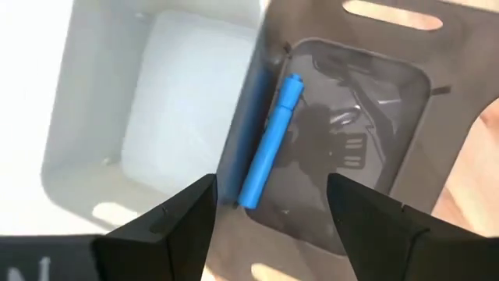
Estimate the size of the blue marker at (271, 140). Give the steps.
Actual span ≈ 12.3 cm
Edge pixels: (245, 207), (297, 74)
Span in the image = √((297 - 245)² + (207 - 74)²) = 143 px
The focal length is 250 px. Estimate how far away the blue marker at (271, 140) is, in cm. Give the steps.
Distance from the camera = focal length · actual span / span in the image = 250 · 12.3 / 143 = 21.5 cm
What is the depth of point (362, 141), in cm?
21.6
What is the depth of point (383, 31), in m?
0.185
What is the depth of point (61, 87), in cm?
19.0
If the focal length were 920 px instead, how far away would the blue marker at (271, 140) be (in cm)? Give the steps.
Distance from the camera = focal length · actual span / span in the image = 920 · 12.3 / 143 = 79.1 cm
